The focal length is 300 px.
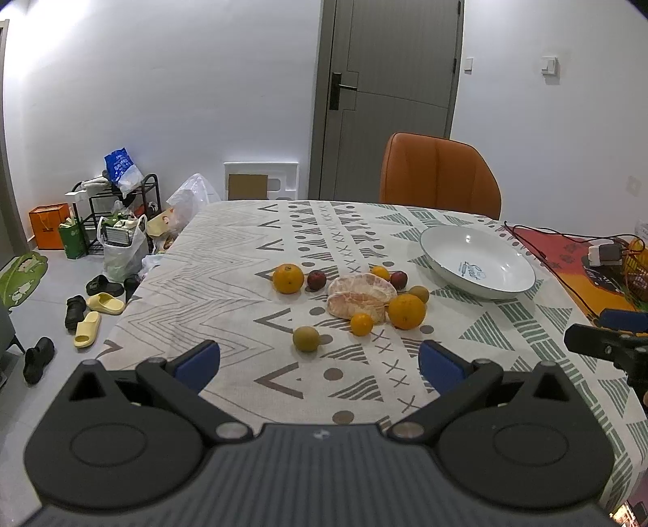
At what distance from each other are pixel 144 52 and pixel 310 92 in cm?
110.8

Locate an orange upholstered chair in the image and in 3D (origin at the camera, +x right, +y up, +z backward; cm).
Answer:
(440, 179), at (40.2, 30.6, -92.4)

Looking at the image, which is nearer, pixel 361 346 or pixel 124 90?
pixel 361 346

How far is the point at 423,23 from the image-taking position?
1309 millimetres

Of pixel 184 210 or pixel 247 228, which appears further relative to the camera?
pixel 184 210

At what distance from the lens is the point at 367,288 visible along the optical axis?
38.0 cm

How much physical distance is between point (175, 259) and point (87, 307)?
137.9 cm

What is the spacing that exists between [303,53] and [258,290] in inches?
64.61

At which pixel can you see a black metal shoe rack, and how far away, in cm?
(154, 192), 172.2 cm

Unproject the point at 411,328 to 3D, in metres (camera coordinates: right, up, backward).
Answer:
(0.104, -0.066, -0.330)

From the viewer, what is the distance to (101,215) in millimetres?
1713

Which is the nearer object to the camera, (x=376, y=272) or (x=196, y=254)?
(x=376, y=272)

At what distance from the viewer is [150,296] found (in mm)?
340

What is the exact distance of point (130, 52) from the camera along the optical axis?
1218mm

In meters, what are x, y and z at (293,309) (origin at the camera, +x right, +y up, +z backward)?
(-0.032, -0.046, -0.356)

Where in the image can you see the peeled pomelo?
(361, 298)

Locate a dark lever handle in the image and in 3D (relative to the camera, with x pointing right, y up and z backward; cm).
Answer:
(335,91), at (9.0, 105.3, -154.4)

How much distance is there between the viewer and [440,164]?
2.988 feet

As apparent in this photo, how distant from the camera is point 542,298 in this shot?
1.340 ft

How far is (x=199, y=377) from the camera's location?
110 mm

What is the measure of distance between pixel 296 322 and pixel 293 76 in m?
1.651
